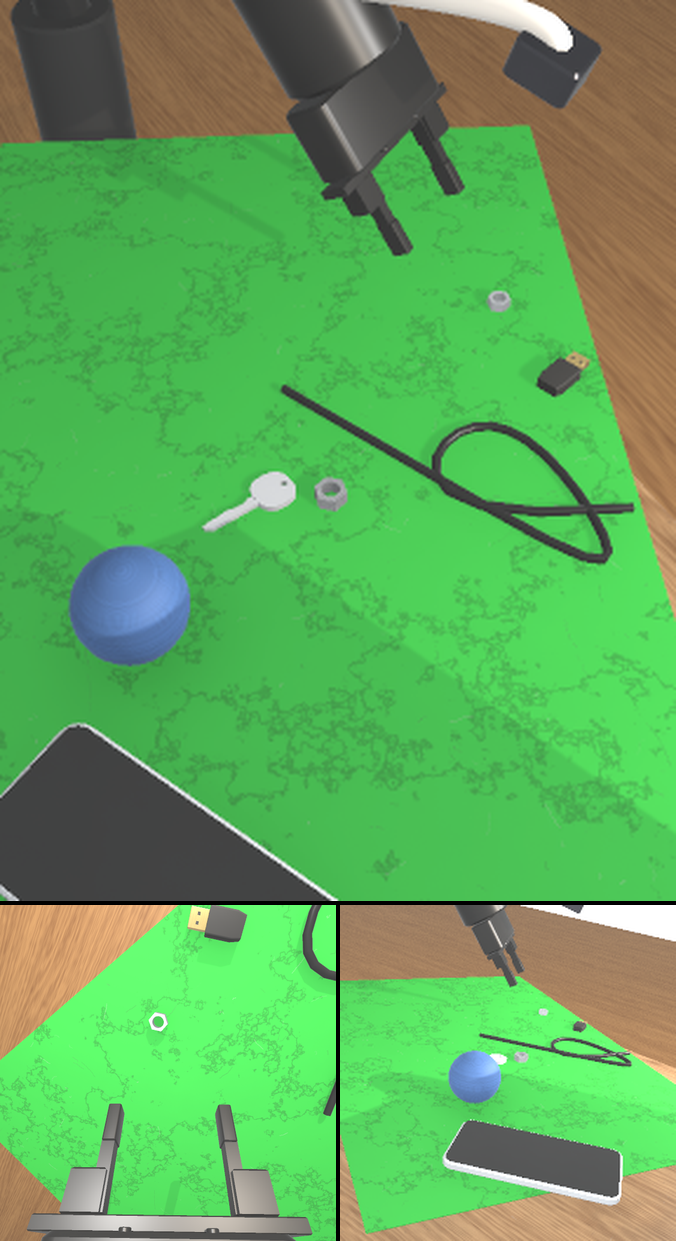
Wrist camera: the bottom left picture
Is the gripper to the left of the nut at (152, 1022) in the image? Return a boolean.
False
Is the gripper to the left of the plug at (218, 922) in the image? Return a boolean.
True
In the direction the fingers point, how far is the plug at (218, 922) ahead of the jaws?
Approx. 3.8 inches
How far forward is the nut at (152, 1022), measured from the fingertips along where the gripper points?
Approx. 2.7 inches
